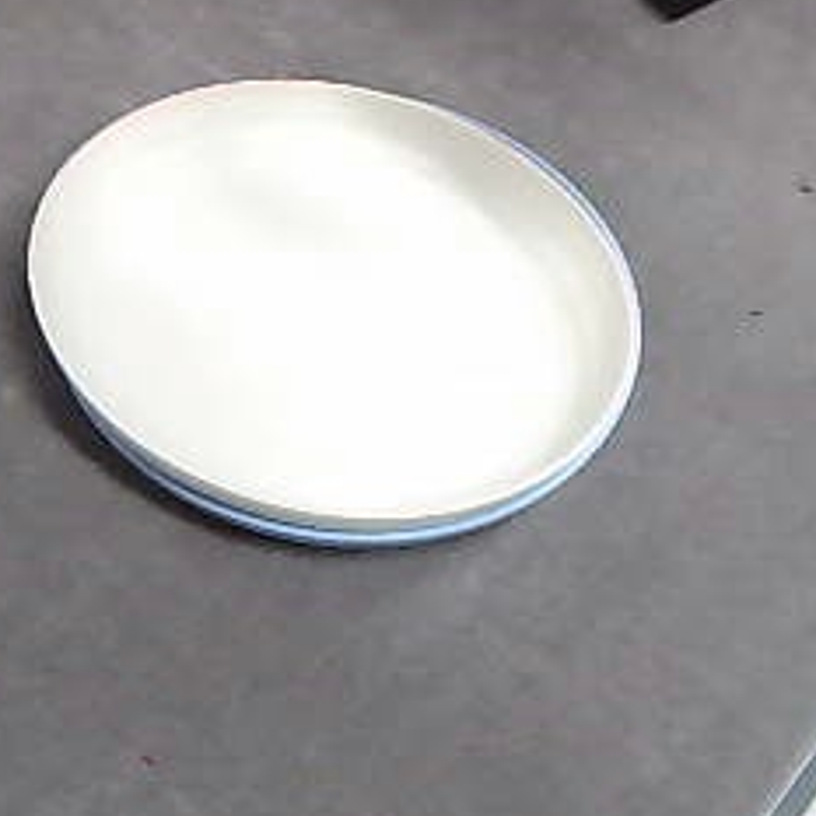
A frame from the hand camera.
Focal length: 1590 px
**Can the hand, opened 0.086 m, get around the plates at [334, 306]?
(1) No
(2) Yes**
(1) No

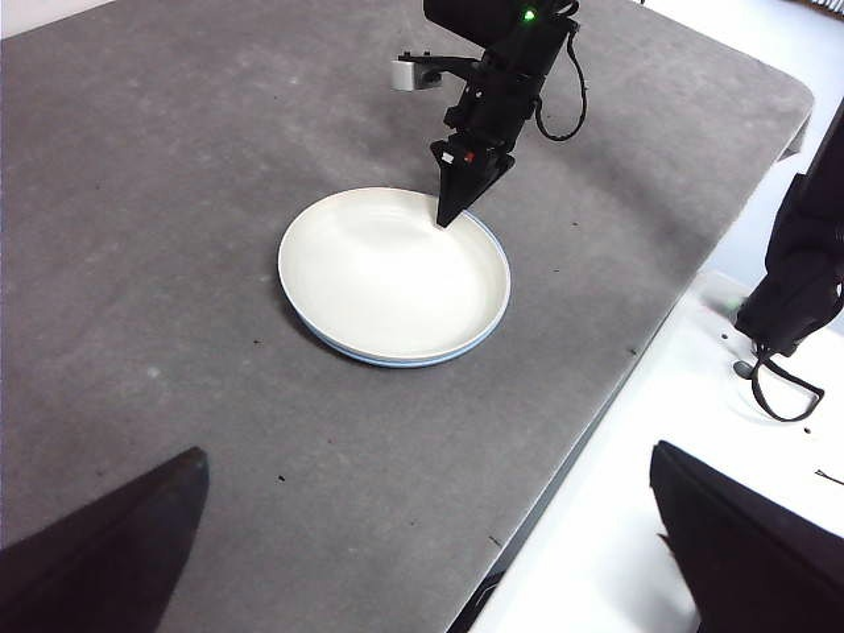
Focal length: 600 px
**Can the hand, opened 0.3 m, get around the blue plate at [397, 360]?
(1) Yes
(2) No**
(1) Yes

